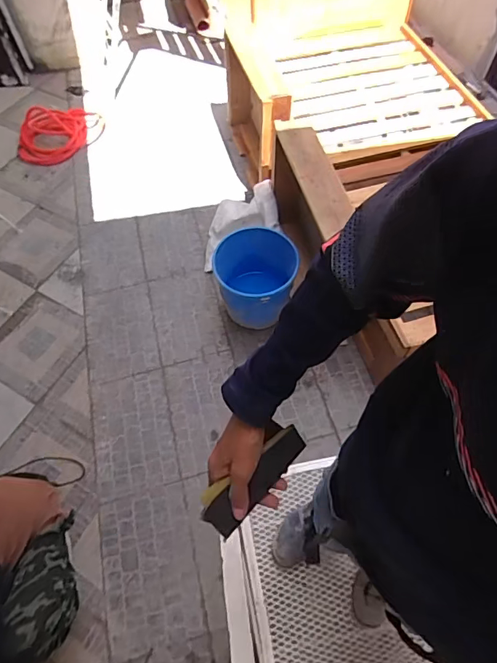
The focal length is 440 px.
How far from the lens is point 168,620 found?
1448mm

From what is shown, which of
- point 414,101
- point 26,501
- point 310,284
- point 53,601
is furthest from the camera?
point 414,101

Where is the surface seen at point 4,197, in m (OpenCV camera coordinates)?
(-1.224, -0.685, 2.125)

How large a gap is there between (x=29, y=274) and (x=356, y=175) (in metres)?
1.56

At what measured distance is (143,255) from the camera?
206.6 centimetres

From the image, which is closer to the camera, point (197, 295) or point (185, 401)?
point (185, 401)

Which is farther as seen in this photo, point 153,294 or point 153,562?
point 153,294

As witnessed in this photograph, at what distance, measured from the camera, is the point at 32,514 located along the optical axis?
4.343ft

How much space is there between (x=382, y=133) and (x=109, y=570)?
2.00m

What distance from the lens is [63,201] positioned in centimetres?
223.1

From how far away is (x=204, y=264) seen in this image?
2017 mm

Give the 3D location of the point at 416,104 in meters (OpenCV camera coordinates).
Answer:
(0.807, -1.096, 1.943)

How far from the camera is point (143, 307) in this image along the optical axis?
195.8cm

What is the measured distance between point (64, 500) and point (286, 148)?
146.5cm

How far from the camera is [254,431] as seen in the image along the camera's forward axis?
51.0cm

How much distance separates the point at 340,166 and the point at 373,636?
1560mm

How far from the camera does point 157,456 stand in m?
1.67

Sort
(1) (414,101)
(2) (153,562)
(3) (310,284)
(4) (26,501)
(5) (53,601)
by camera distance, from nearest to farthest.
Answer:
(3) (310,284) < (5) (53,601) < (4) (26,501) < (2) (153,562) < (1) (414,101)

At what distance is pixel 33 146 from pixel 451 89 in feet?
7.34

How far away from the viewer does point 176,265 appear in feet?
6.75

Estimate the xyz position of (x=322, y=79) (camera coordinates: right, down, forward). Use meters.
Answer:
(0.386, -1.320, 2.103)

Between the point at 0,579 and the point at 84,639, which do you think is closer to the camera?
the point at 0,579

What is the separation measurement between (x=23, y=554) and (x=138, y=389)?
666 millimetres
